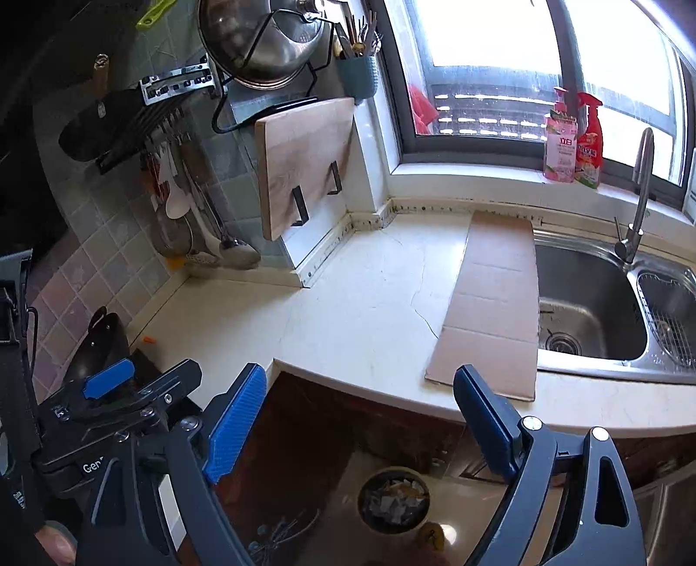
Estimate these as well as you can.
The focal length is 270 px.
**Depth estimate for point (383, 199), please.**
0.860 m

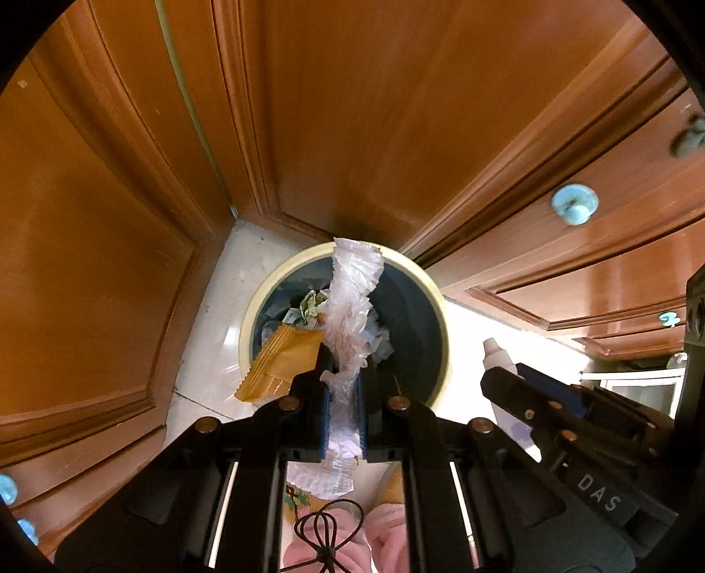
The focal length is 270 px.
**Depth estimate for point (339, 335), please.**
0.124 m

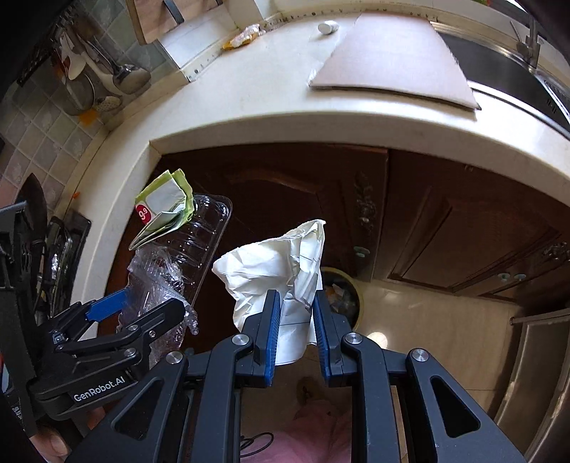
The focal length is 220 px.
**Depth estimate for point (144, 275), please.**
0.161 m

